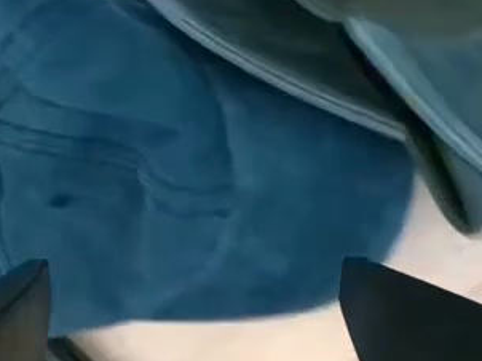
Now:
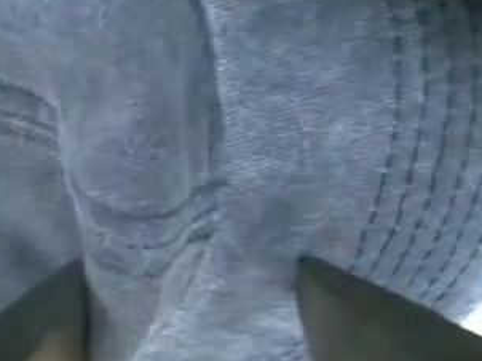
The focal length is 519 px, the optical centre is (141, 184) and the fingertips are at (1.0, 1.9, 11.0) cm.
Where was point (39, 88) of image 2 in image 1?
[133, 143]
